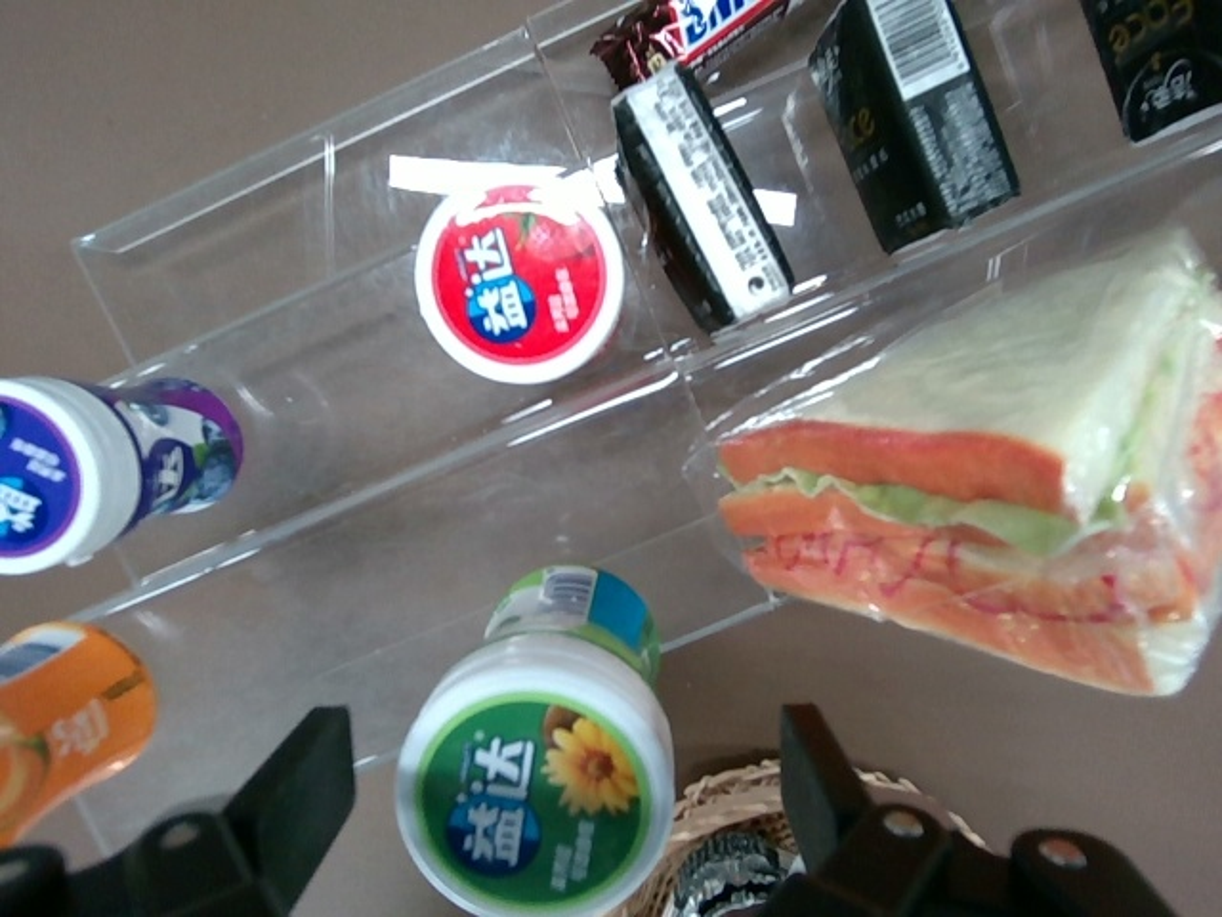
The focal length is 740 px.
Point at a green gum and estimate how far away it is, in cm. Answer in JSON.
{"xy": [533, 784], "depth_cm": 14.1}
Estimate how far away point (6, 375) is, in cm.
36.7
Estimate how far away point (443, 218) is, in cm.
18.8
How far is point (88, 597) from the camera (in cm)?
38.0
